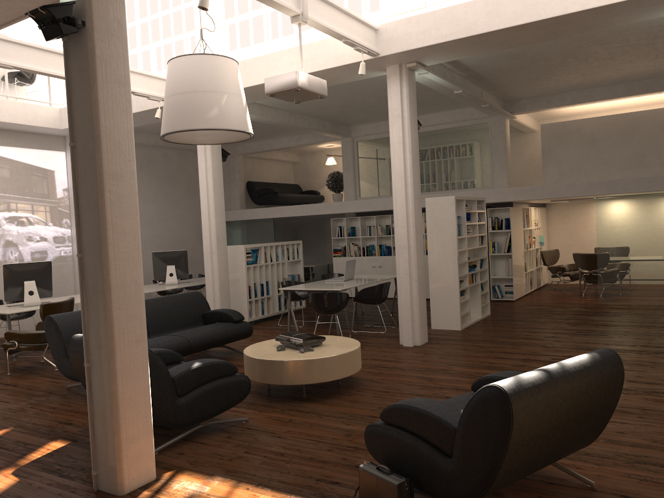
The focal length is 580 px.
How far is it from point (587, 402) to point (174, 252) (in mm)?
12381

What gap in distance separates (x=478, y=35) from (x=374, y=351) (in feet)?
17.8

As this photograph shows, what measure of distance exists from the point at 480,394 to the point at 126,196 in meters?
3.33

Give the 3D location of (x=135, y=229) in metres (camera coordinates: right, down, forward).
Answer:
(-1.73, -0.17, 5.06)

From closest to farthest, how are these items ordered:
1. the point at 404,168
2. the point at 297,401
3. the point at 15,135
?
1. the point at 297,401
2. the point at 404,168
3. the point at 15,135

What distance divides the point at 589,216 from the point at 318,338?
44.0 feet

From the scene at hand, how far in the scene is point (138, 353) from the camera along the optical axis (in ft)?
16.6

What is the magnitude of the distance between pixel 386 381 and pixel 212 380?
2779mm

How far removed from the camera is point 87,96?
4.79 meters

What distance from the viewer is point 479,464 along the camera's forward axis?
148 inches

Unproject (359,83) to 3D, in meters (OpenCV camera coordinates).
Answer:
(0.61, -3.64, 12.67)

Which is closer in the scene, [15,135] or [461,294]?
[461,294]

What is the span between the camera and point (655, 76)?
44.0 feet

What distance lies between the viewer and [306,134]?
18877 mm

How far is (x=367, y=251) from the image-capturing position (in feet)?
57.3

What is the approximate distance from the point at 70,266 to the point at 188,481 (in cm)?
1178

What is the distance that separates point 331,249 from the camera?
23297 mm

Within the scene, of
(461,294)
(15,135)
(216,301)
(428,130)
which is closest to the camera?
(461,294)

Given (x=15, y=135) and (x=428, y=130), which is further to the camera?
(x=428, y=130)

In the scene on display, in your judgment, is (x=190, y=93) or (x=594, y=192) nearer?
(x=190, y=93)

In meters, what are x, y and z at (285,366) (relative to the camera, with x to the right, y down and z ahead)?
(-0.58, 1.46, 7.19)

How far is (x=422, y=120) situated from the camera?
16718mm

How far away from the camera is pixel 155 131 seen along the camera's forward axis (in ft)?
56.0
